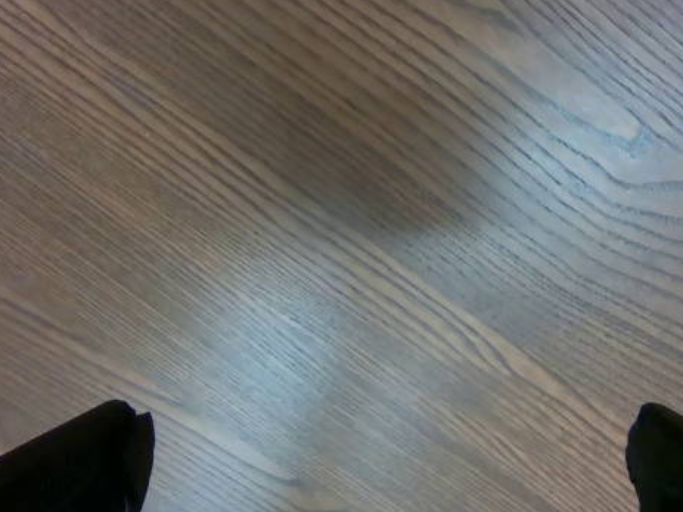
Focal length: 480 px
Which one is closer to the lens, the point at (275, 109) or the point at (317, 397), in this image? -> The point at (275, 109).
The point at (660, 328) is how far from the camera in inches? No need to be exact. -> Approximately 9 in.
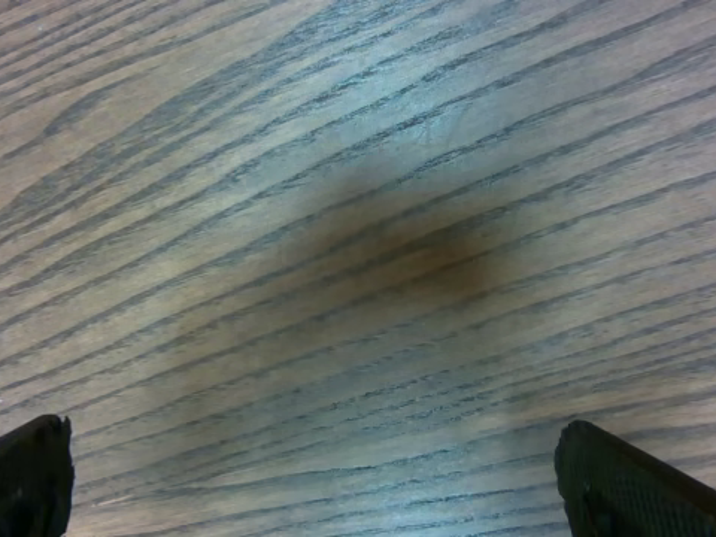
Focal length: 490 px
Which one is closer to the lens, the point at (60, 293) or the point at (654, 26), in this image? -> The point at (654, 26).
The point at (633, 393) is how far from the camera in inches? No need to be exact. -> Approximately 5 in.
